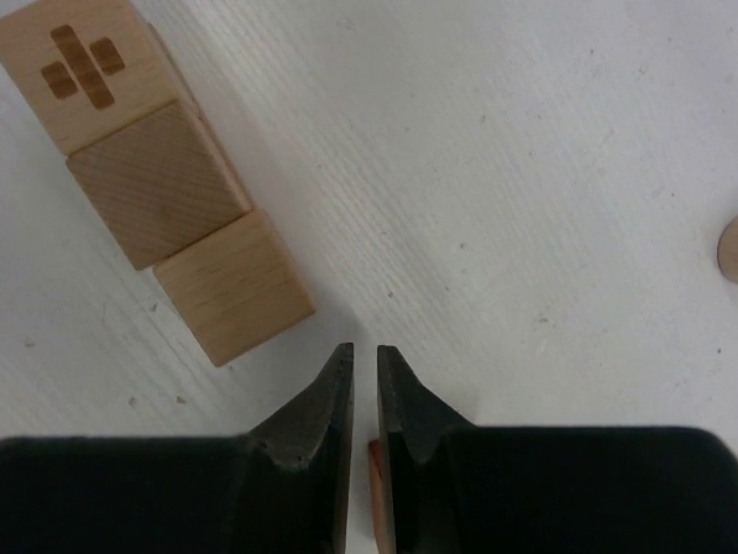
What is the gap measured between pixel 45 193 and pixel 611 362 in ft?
0.670

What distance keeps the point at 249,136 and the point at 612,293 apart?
0.142 metres

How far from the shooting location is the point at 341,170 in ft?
0.521

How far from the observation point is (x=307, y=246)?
161 mm

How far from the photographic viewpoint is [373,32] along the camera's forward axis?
6.07 inches

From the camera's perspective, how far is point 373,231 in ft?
0.537

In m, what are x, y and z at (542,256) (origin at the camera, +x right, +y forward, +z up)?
(0.062, 0.175, 0.007)

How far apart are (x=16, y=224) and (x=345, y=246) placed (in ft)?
0.327

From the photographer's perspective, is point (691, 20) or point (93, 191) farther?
point (691, 20)

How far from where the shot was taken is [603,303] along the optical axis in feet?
0.598

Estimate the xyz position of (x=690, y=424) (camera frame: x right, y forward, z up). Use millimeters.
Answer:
(133, 197, -61)

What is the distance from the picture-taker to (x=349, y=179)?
16.0 cm

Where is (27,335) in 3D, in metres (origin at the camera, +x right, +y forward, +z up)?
(-0.107, 0.151, -0.018)

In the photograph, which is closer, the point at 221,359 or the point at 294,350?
the point at 221,359

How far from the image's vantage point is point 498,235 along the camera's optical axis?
171 mm

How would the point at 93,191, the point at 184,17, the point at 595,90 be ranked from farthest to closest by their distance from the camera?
the point at 595,90
the point at 184,17
the point at 93,191

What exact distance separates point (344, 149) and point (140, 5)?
72 millimetres

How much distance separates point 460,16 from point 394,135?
0.143 ft

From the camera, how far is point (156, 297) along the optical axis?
0.509 feet

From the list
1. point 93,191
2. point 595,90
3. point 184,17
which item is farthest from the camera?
point 595,90

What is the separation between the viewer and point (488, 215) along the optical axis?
0.169m

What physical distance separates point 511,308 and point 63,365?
152 mm

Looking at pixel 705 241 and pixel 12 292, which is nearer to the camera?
pixel 12 292
